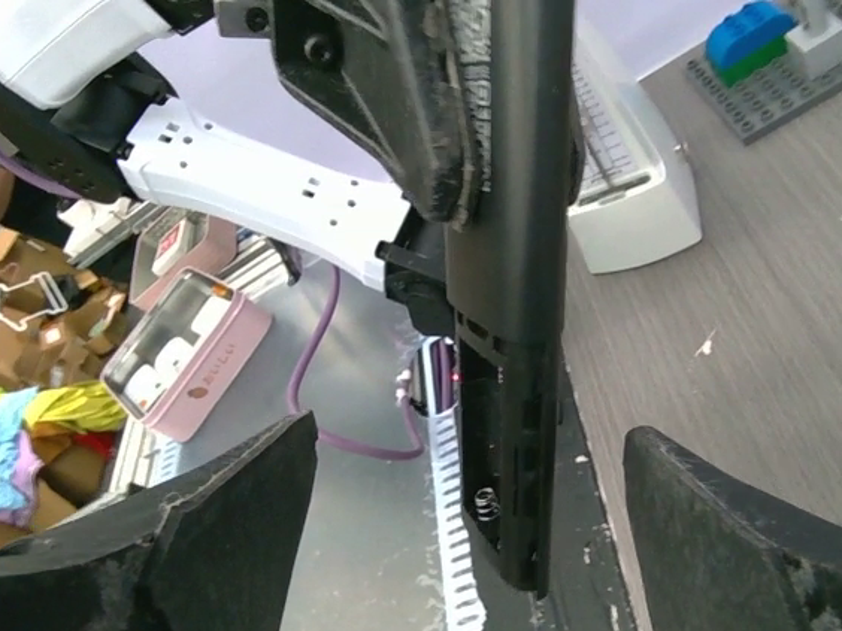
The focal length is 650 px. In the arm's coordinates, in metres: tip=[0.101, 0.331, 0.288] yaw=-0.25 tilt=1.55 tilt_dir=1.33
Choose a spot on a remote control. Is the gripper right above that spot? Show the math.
Remote control: at (511, 373)
Where the gripper would land: (466, 433)
Gap right in the image: about 0.024 m
Gap up in the image: about -0.005 m (as if seen from straight overhead; perspective puts the point's pixel above the landing spot)
Image right, in the arm's axes = (cos(yaw), sin(yaw)) = (cos(-0.25), sin(-0.25)) = (0.969, -0.247)
Image up, in the arm's axes = (-sin(yaw), cos(yaw)) = (0.247, 0.969)
Move = gap right * image right + gap up * image up = 0.024 * (0.969, -0.247) + (-0.005) * (0.247, 0.969) = (0.022, -0.011) m
Goal = tip + move = (0.101, 0.331) + (0.022, -0.011) = (0.123, 0.320) m
Length of the move = sqrt(0.022^2 + (-0.011)^2) = 0.025 m
Lined up (within 0.02 m)? 0.025 >= 0.02, so no
